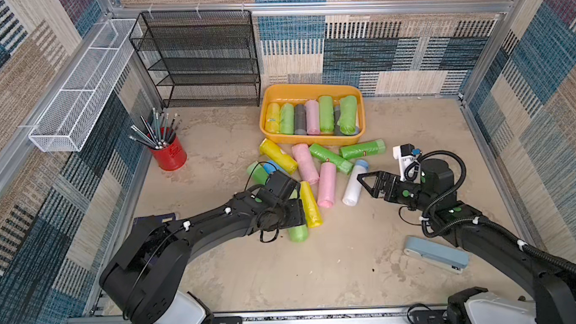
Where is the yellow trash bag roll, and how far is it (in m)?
(273, 114), 1.130 m
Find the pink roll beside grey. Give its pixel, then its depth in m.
(312, 105), 1.144 m
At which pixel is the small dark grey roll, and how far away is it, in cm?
(300, 110), 114.4 cm
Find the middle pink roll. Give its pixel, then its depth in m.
(327, 170), 0.994 m
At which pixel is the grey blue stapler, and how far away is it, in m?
(454, 260), 0.796 m
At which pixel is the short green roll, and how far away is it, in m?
(343, 164), 1.005 m
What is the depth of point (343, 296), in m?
0.803
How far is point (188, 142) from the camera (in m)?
1.140
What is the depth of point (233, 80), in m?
1.185
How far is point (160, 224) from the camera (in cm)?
48.5
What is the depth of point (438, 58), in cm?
114.0
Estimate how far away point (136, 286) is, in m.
0.439
